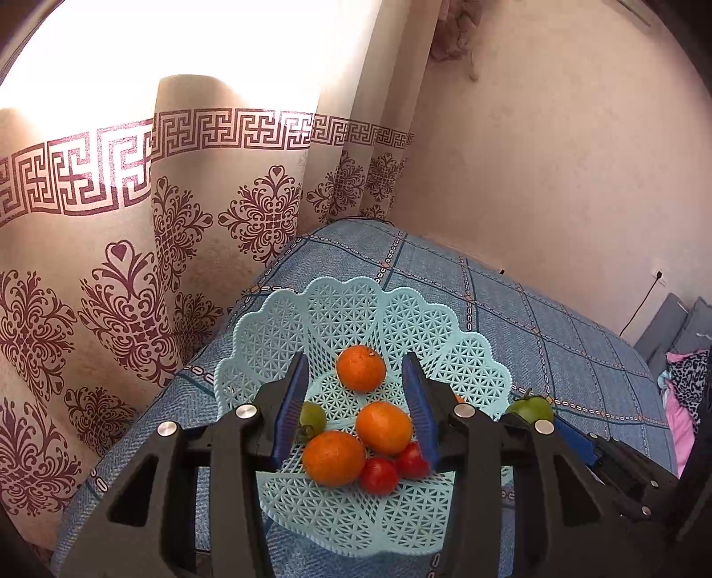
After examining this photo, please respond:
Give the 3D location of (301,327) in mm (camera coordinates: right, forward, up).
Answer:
(-42, 223, -30)

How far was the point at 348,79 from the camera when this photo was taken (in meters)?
0.350

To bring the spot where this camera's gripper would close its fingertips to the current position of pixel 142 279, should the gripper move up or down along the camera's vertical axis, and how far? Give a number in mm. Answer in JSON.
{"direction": "up", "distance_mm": 43}

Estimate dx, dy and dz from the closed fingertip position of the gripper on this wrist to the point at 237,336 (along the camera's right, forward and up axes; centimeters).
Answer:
(-7.4, 3.4, 0.5)

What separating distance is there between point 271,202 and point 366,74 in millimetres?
333

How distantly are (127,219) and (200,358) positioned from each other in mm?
134

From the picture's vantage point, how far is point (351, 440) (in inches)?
5.95

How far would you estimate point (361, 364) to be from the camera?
0.659ft

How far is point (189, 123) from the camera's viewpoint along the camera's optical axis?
0.706 feet

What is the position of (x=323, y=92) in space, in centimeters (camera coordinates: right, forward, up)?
(-4.6, 34.5, 31.3)

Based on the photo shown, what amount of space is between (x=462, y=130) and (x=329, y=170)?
796 millimetres

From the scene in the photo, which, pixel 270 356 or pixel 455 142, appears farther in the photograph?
pixel 455 142

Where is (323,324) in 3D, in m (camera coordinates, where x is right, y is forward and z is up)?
(-0.026, 0.236, -0.028)

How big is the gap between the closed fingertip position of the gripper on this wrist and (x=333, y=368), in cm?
10.5

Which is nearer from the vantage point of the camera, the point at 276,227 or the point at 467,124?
the point at 276,227

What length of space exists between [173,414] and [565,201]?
52.66 inches

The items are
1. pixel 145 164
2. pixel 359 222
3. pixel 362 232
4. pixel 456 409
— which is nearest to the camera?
pixel 456 409

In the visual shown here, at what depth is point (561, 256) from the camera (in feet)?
3.196

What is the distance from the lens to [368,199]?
2.582ft

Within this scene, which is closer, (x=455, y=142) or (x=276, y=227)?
(x=276, y=227)

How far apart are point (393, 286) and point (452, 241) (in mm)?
922

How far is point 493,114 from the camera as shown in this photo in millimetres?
814

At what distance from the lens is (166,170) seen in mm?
216

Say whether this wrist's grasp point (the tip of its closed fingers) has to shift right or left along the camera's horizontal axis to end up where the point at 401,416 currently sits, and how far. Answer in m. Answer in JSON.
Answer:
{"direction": "right", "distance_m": 0.033}

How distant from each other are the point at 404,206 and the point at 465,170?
0.314 m

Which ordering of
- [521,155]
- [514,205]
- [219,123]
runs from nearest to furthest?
[219,123]
[521,155]
[514,205]

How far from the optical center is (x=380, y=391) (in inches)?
8.69
